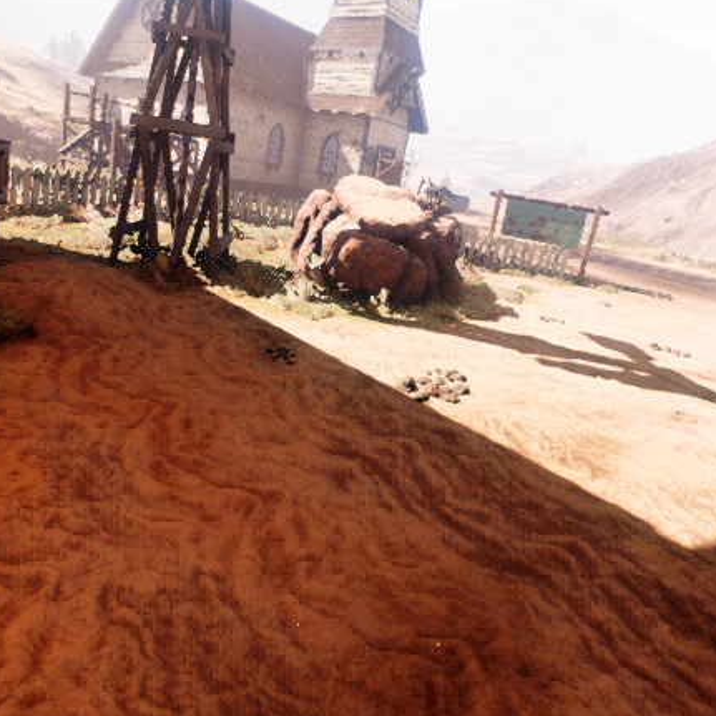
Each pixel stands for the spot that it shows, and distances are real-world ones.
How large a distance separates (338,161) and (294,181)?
2937 millimetres

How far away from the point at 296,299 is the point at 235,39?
72.5 ft

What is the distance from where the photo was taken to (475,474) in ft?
14.1

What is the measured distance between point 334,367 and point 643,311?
10.6 meters

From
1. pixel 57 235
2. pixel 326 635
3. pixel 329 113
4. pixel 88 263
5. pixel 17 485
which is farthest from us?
pixel 329 113

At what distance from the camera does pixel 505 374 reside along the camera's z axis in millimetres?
6824

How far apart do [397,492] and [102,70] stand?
99.5ft

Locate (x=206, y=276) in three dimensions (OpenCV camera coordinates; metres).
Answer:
(-2.50, -1.37, 8.48)

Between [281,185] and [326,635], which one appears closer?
[326,635]

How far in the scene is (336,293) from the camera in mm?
8751

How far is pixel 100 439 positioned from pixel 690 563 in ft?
13.2

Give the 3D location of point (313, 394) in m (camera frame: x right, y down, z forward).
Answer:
(-0.44, 0.32, 5.09)

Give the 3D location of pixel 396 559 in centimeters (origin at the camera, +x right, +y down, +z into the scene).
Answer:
(21, 112, 322)

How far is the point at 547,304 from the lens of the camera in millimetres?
12076

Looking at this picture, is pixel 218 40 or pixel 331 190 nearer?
pixel 218 40

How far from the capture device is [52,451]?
349cm

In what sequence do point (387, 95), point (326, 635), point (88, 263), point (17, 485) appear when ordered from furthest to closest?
1. point (387, 95)
2. point (88, 263)
3. point (17, 485)
4. point (326, 635)

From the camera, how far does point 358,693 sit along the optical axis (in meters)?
2.42

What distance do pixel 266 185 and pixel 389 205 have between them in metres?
18.0

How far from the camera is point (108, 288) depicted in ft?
21.3

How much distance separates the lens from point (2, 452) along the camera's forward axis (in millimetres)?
3356

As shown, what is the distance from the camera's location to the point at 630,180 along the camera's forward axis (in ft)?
198

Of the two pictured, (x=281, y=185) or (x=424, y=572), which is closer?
(x=424, y=572)
